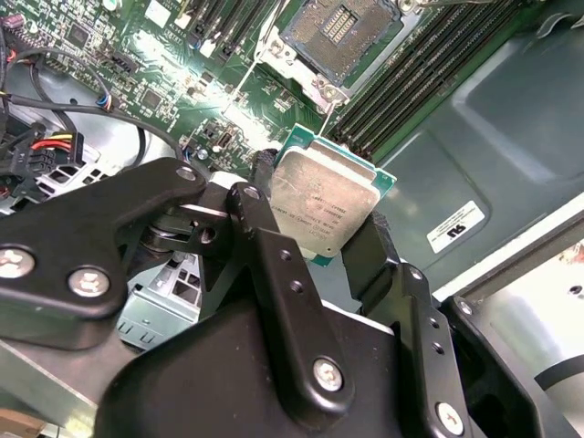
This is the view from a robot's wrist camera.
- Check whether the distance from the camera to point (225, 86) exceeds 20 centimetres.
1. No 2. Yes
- 2
